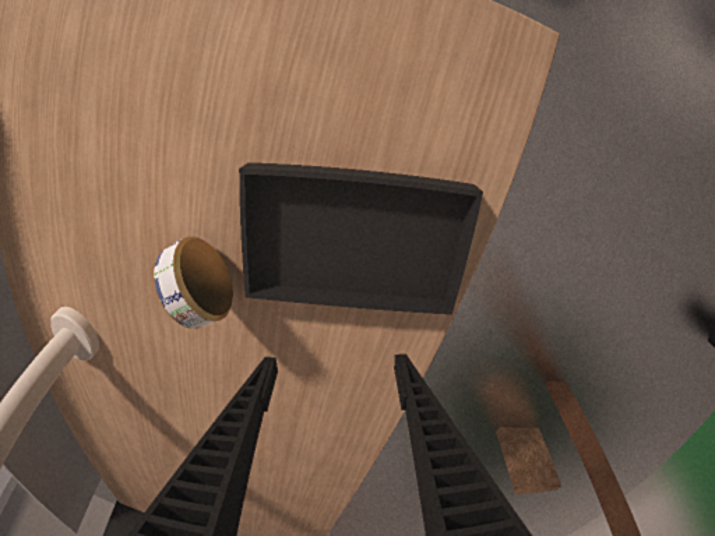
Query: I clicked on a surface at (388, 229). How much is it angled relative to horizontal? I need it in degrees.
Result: about 0°
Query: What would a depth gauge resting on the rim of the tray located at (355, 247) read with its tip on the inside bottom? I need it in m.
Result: about 0.021 metres
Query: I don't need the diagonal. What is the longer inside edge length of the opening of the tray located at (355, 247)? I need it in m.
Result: about 0.200 metres
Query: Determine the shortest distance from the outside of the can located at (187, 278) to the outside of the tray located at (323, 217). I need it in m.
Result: about 0.013 metres
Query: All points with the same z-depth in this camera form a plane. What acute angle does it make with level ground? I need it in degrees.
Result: about 28°
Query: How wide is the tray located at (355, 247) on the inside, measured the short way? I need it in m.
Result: about 0.120 metres
